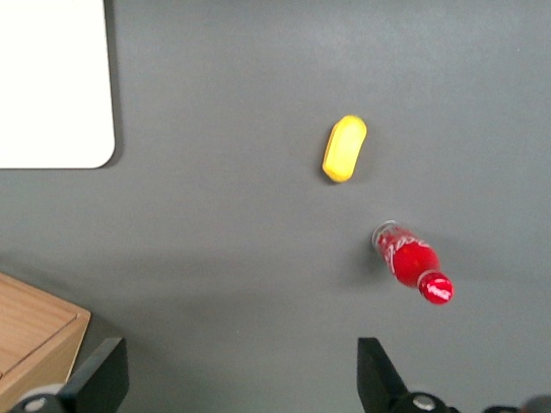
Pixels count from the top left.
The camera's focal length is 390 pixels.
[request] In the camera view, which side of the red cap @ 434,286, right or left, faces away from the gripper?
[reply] Right
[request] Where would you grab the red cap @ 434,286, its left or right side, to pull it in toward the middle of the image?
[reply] Left
